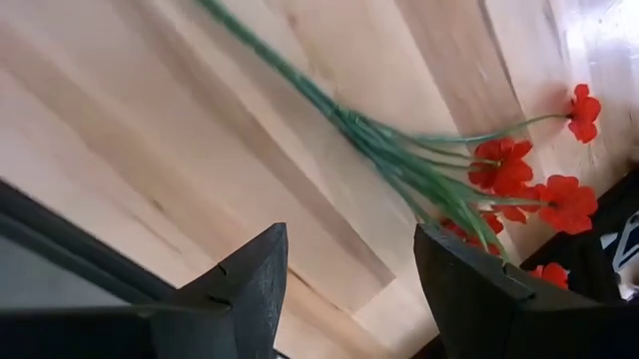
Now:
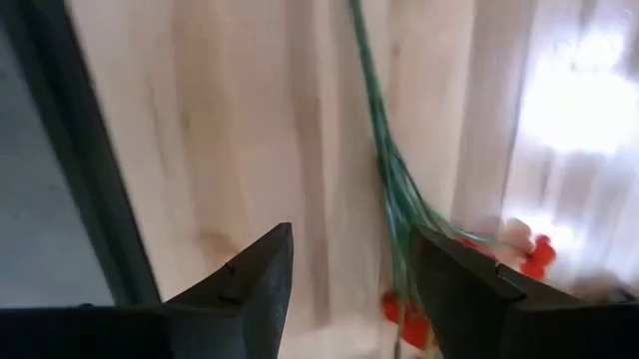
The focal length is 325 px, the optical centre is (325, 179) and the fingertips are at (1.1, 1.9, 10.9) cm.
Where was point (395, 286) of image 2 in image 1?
[444, 215]
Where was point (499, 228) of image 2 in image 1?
[523, 109]
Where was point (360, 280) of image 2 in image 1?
[396, 228]
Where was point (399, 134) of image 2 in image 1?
[348, 91]
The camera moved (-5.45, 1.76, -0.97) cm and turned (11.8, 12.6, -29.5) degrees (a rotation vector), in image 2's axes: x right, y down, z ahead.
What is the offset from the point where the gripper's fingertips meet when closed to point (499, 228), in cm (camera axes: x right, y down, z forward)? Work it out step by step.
In image 1: (523, 109)
Lens distortion: small
Corrected for the turn = (523, 109) rotated by (-11.8, -12.6, 29.5) degrees = (430, 257)
Parallax in x = 430 - 499 = -69 px
Pixels from centre = 430 - 325 = 105 px
Depth = (focal length * move right - pixels from centre * move ahead) / parallax = (325 * (-5.45) - 105 * (-0.97)) / (-69) = (-1771.25 - (-101.85)) / (-69) = -1669.4 / (-69) = 24.2 cm
Right of the camera = (x - centre x) * depth / focal length = (499 - 325) * 24.2 / 325 = 13.0 cm
Down from the camera = (y - centre y) * depth / focal length = (228 - 179) * 24.2 / 325 = 3.6 cm
From the fingertips = (right, down, depth) - fingertips = (13.0, 3.6, 24.2) - (1.1, 1.9, 10.9) = (11.9, 1.7, 13.3) cm
Is that point where the fingertips would close? no
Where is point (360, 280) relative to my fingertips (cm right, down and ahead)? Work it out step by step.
In image 1: (396, 228)
Lens distortion: small
Corrected for the turn = (396, 228) rotated by (-11.8, -12.6, 29.5) degrees = (276, 308)
Parallax in x = 276 - 360 = -84 px
Pixels from centre = 276 - 325 = -49 px
Depth = (focal length * move right - pixels from centre * move ahead) / parallax = (325 * (-5.45) - (-49) * (-0.97)) / (-84) = (-1771.25 - 47.53) / (-84) = -1818.78 / (-84) = 21.7 cm
Right of the camera = (x - centre x) * depth / focal length = (360 - 325) * 21.7 / 325 = 2.3 cm
Down from the camera = (y - centre y) * depth / focal length = (280 - 179) * 21.7 / 325 = 6.7 cm
From the fingertips = (right, down, depth) - fingertips = (2.3, 6.7, 21.7) - (1.1, 1.9, 10.9) = (1.2, 4.8, 10.8) cm
Is that point where the fingertips would close? no
